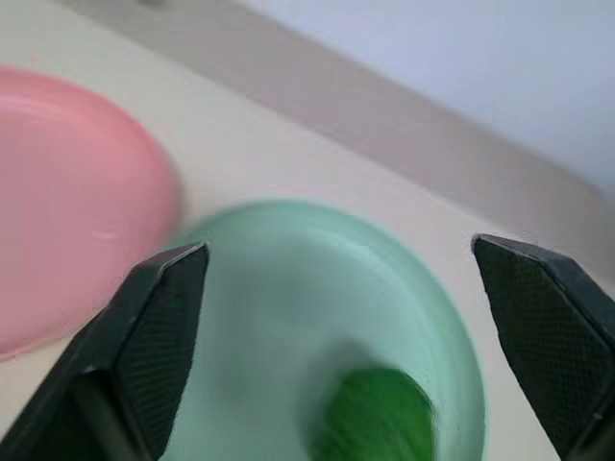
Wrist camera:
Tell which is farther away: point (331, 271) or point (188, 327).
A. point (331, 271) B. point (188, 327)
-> A. point (331, 271)
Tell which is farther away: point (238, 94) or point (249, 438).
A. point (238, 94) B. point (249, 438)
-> A. point (238, 94)
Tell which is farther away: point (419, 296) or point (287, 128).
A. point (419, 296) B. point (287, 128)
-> B. point (287, 128)
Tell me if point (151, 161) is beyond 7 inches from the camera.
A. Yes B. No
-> A. Yes
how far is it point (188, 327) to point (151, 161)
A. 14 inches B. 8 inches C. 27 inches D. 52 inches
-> B. 8 inches
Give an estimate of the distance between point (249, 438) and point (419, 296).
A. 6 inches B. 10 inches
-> A. 6 inches
